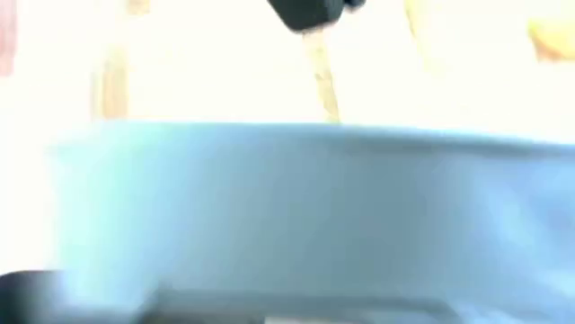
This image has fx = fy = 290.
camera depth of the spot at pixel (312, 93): 5.4 in
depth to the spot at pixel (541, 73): 5.3 in
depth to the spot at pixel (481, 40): 5.5 in
